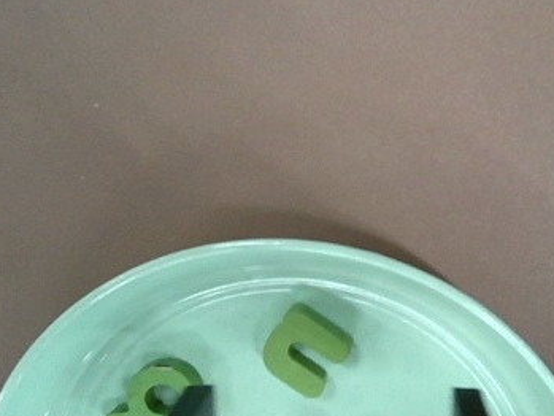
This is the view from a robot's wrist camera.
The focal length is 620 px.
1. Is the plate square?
No, it's rounded.
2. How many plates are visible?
One
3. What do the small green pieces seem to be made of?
Painted wood or foam
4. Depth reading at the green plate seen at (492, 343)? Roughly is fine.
18 centimetres
